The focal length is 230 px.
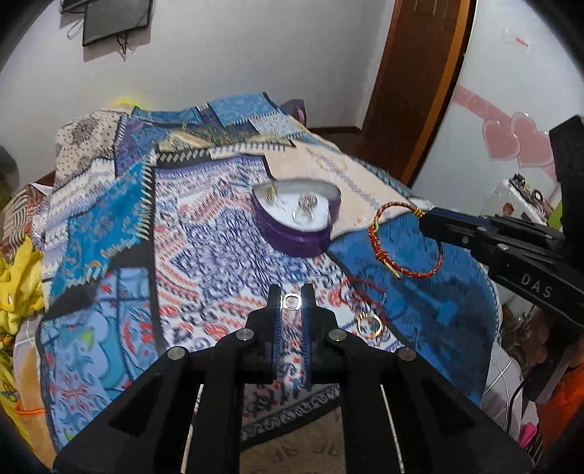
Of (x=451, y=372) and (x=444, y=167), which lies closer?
(x=451, y=372)

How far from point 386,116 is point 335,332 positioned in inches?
84.89

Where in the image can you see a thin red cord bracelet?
[361, 292]

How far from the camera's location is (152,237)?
0.186 m

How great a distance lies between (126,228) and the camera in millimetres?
189

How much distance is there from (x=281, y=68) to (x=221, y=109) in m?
0.973

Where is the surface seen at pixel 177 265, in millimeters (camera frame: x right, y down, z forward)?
(-100, 27, 176)

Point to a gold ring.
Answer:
[369, 325]

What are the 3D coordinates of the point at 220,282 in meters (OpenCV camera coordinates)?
(-0.058, 0.038, 0.172)

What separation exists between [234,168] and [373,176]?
0.220 m

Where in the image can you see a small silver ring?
(292, 302)

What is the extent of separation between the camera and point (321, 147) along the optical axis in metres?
0.419

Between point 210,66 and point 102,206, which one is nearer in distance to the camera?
point 102,206

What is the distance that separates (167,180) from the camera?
25.8 centimetres

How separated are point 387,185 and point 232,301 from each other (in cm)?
28.9

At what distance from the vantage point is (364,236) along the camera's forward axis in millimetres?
235

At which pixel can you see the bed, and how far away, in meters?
(204, 255), 0.197 meters

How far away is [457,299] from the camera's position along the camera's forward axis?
184 millimetres

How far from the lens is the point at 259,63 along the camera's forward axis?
1.152m

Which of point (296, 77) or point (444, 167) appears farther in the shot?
point (296, 77)

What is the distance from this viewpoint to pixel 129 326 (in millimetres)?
111
